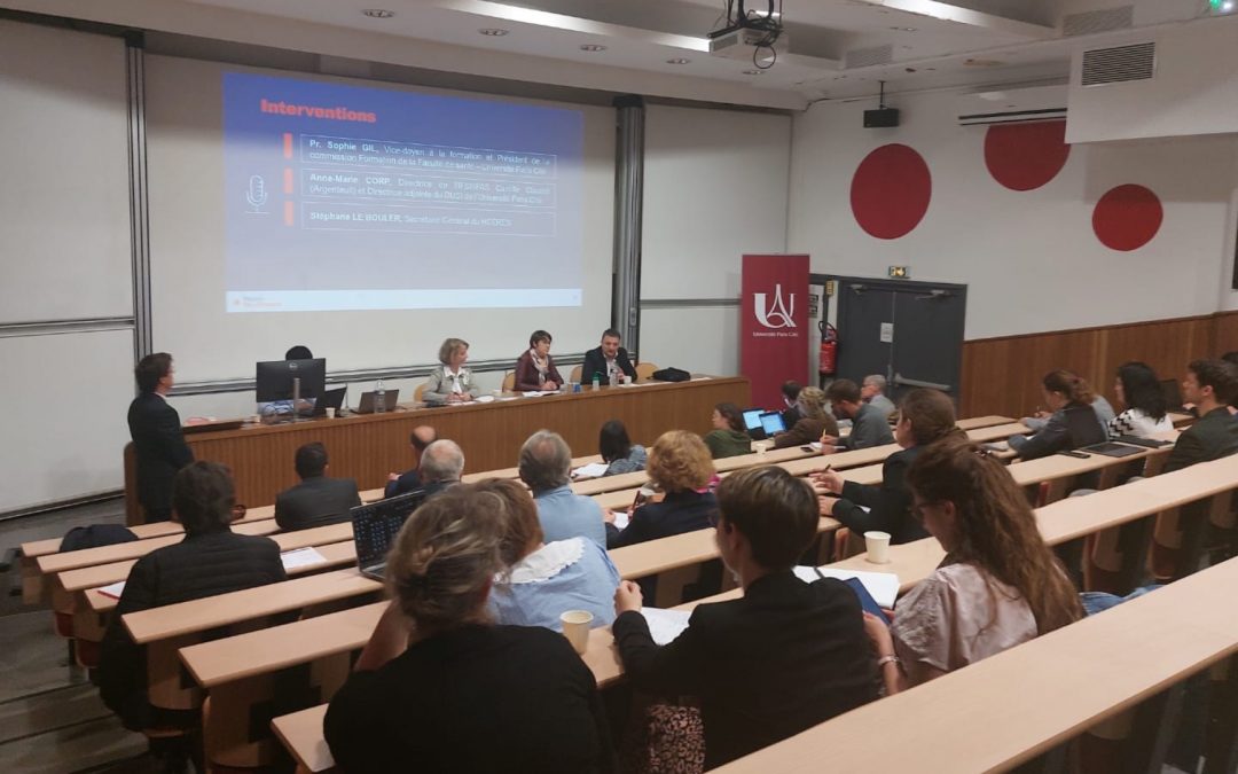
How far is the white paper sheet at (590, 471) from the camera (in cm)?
544.9
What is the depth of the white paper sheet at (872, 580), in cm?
269.9
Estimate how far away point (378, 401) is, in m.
6.59
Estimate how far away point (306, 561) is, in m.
3.51
